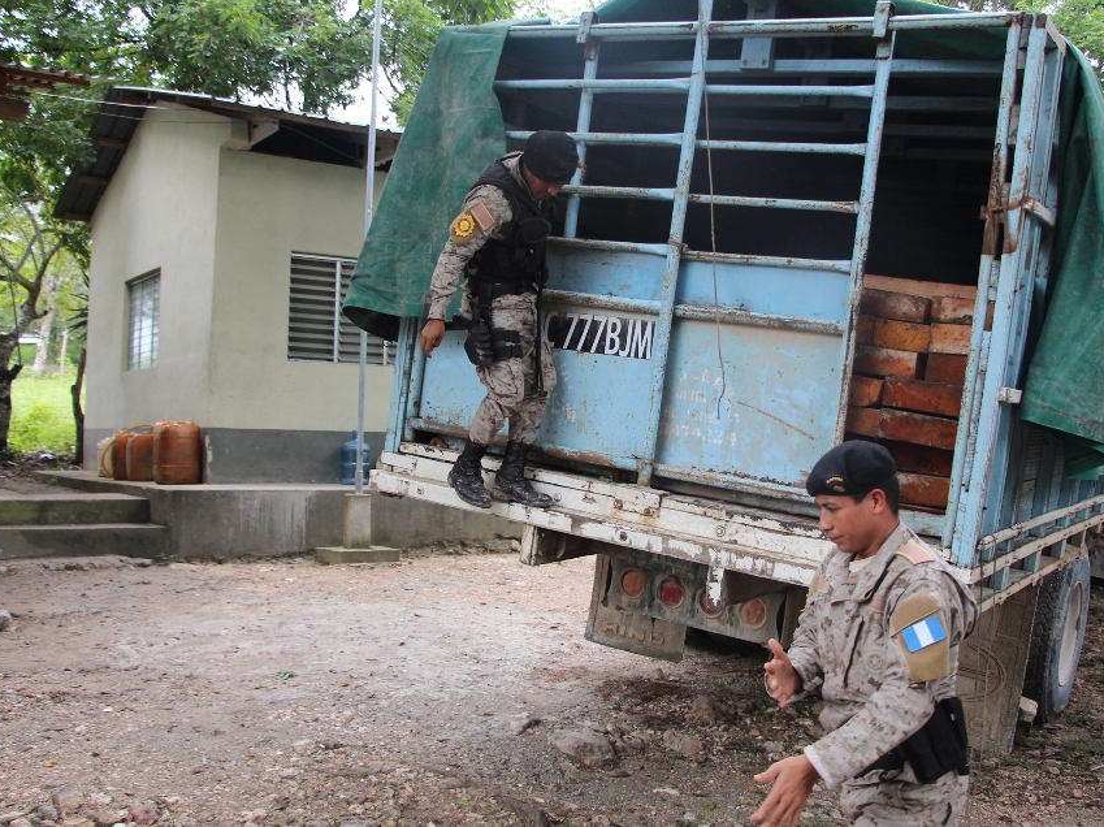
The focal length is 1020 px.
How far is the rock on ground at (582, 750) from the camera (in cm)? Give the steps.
Edge pixels: (551, 732), (616, 761)
Physical size ≈ 28.7 cm
Size in the image = √((616 - 551)² + (761 - 732)²) = 71 px
Distance from the camera = focal length × physical size / size in the image = 1020 × 28.7 / 71 = 412.3 cm
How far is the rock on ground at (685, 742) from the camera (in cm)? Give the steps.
Edge pixels: (662, 739), (704, 750)
Physical size ≈ 18.1 cm
Size in the image = √((704 - 662)² + (750 - 739)²) = 43 px
Distance from the camera = focal length × physical size / size in the image = 1020 × 18.1 / 43 = 429.3 cm
